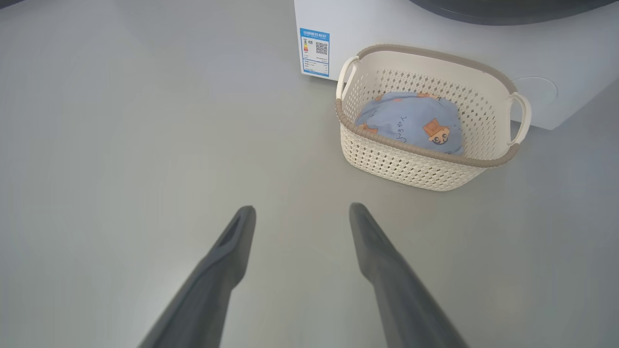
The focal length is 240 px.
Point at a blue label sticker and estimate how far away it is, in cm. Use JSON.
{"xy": [314, 52], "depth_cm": 51.7}
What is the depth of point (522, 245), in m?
0.392
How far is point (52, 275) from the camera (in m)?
0.407
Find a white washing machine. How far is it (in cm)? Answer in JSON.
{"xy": [387, 24], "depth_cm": 41.4}
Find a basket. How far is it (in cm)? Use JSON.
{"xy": [401, 165], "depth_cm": 38.7}
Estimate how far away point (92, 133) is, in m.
0.558
